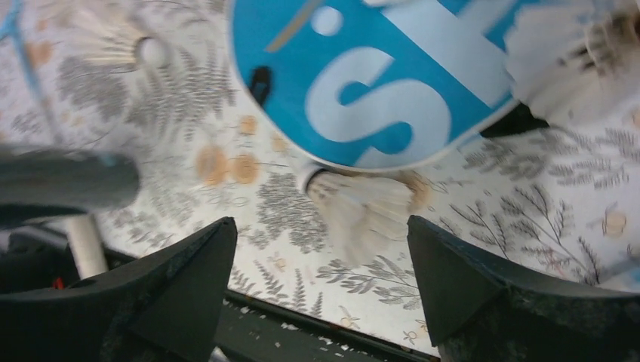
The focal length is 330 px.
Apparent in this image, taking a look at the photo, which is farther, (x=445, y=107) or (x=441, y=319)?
(x=445, y=107)

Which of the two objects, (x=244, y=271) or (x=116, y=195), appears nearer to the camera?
(x=244, y=271)

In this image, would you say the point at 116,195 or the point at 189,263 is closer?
the point at 189,263

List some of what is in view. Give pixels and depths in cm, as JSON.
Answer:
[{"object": "white shuttlecock", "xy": [362, 207], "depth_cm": 22.0}]

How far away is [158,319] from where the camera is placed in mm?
81

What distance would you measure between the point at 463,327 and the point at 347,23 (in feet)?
0.711

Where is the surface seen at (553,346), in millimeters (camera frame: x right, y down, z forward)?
(41, 29, 58)

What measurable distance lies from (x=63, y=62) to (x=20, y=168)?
0.229 m

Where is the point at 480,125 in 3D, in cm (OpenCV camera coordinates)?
(9.4, -3.6, 19.5)

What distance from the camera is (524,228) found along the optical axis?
0.206 meters

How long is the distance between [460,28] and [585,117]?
89mm

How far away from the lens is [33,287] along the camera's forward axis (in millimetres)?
392

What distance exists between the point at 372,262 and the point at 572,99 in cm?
16.1

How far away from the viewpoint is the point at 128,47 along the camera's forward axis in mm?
314

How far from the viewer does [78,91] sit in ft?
1.319

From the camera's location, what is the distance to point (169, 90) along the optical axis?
0.335 m

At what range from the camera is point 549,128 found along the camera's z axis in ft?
0.655

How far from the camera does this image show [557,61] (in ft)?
0.562
